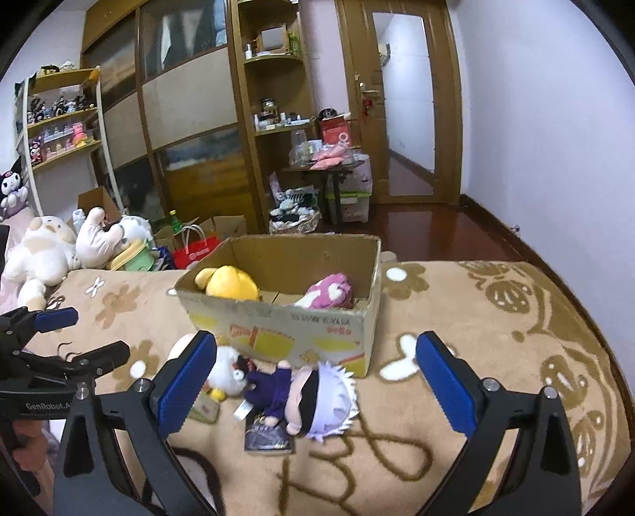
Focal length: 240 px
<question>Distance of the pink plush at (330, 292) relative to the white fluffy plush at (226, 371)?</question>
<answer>about 0.163 metres</answer>
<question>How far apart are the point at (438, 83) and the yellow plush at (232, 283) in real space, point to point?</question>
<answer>about 2.024 metres</answer>
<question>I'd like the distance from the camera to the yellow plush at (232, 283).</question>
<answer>about 0.325 metres</answer>
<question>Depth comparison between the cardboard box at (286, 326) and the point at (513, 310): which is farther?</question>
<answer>the point at (513, 310)</answer>
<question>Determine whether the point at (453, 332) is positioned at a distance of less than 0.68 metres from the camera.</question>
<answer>yes</answer>
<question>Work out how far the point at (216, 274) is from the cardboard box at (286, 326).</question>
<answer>about 0.145 metres</answer>
